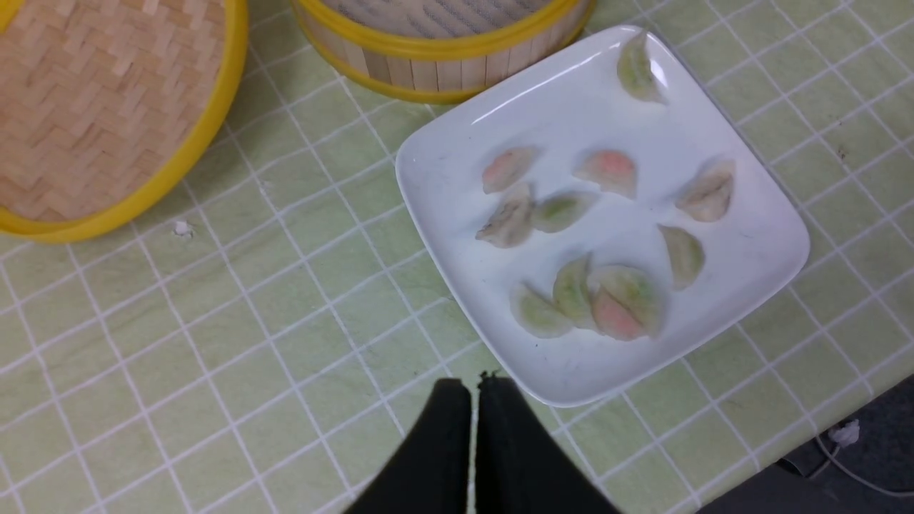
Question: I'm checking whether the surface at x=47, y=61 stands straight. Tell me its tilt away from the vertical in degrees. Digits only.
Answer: 80

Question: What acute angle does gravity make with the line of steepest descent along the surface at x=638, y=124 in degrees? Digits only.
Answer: 89

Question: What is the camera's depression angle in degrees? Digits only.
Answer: 73

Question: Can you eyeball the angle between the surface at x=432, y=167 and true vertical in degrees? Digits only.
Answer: 69

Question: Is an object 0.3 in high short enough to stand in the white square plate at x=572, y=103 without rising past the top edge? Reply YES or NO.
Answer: YES

